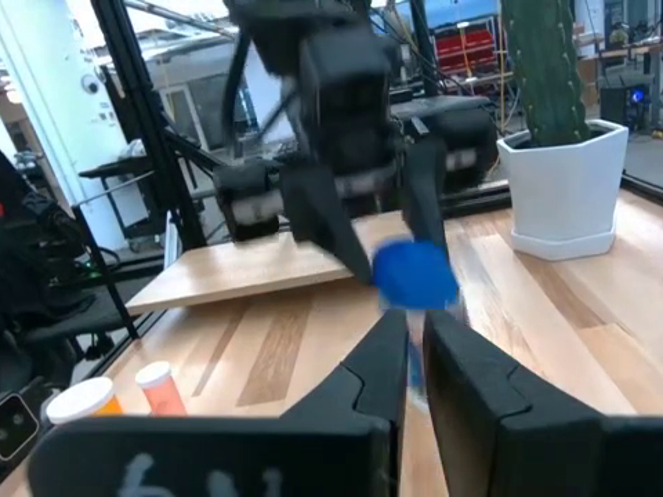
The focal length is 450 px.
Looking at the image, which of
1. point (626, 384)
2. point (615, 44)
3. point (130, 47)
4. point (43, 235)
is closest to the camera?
point (626, 384)

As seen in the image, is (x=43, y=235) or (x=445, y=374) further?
(x=43, y=235)

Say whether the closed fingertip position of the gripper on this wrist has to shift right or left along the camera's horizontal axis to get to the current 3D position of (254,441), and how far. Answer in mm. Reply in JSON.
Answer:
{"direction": "left", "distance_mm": 26}

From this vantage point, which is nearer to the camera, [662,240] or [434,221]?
[434,221]

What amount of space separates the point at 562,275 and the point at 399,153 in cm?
29.2

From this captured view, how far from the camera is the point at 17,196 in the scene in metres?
0.836

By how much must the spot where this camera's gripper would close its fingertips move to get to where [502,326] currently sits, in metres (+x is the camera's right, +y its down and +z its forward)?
(0.136, 0.052, 0.288)

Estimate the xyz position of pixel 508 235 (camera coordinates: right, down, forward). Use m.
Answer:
(0.253, -0.019, 0.614)

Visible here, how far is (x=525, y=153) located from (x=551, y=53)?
0.107 meters

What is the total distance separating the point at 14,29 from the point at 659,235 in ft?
12.914

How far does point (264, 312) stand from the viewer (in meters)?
0.609

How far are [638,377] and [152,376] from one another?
379mm

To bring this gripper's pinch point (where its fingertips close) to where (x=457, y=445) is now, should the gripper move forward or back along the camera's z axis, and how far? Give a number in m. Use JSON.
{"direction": "back", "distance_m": 0.038}

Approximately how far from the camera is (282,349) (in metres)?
0.501

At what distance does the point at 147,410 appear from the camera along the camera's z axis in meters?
0.453

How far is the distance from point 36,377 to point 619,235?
72.58 inches

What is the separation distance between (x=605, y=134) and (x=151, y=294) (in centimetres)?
60.8

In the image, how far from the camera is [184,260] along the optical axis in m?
0.753

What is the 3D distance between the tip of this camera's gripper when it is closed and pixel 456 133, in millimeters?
215

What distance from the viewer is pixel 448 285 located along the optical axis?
0.220 meters

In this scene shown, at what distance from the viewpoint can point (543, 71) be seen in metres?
0.466

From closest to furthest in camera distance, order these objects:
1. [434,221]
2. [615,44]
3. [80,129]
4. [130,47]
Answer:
1. [434,221]
2. [130,47]
3. [80,129]
4. [615,44]

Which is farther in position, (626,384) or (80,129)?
(80,129)

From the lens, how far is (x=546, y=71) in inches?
18.28

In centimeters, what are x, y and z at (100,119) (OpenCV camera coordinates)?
(-181.6, -102.0, 367.7)

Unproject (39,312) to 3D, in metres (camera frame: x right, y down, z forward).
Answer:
(-1.027, 0.227, 1.657)

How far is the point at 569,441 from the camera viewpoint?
3.6 cm
